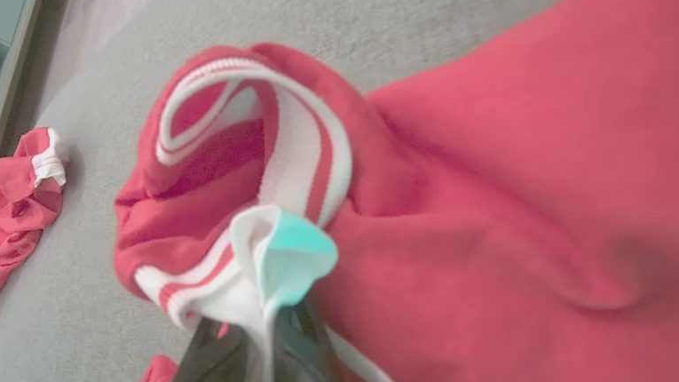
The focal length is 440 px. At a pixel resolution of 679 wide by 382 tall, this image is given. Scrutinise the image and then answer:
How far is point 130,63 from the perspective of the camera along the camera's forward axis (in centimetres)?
33.7

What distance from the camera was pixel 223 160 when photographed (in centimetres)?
10.6

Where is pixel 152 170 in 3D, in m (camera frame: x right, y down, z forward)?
(-0.044, -0.005, 0.100)

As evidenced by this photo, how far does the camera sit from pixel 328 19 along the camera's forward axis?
196 millimetres

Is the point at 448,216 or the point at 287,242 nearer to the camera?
the point at 287,242

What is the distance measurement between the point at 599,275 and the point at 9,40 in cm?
233.1

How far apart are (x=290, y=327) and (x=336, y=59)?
0.429 ft

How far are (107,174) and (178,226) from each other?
0.740ft

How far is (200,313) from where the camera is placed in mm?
86

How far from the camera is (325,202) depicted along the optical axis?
0.101 metres

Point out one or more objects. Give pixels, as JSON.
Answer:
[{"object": "shirt", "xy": [574, 203]}]

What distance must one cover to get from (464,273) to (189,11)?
0.891 ft

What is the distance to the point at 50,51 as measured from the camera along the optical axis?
198.4 centimetres

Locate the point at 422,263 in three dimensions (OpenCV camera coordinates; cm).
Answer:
(1.8, 1.6, 10.1)

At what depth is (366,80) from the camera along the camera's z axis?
17.1 cm

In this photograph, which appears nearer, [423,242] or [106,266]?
[423,242]

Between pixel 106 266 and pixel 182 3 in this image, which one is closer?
pixel 106 266

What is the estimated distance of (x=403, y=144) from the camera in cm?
11.9
